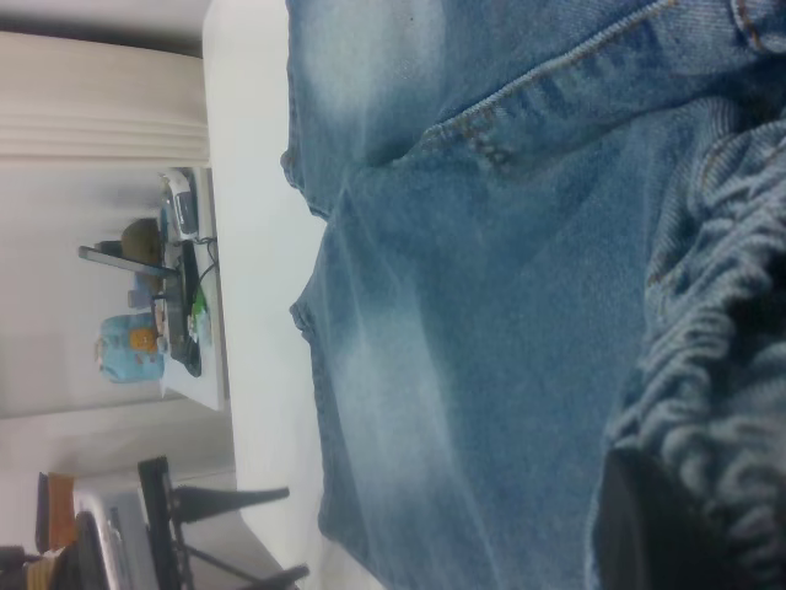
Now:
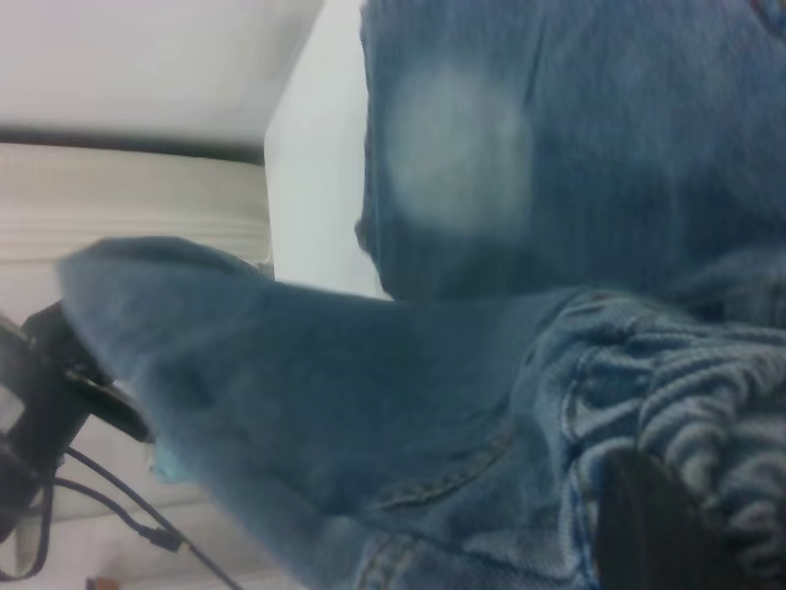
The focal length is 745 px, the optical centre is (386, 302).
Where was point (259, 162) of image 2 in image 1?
[197, 54]
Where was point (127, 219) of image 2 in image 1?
[48, 113]
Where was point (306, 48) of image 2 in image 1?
out of view
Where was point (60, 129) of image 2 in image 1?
out of view
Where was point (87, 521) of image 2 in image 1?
[39, 418]
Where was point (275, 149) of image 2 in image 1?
[215, 39]
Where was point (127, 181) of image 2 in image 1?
[46, 70]
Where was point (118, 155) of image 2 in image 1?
[36, 40]
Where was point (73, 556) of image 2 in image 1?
[25, 451]
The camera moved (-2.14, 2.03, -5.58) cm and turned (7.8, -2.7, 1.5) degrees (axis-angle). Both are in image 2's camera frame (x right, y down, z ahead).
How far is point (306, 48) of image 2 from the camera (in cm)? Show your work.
Match in image 1: out of view, so can't triangulate
Depth ≈ 77.7 cm
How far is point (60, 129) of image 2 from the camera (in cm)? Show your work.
Match in image 1: out of view, so can't triangulate
Depth ≈ 100.1 cm
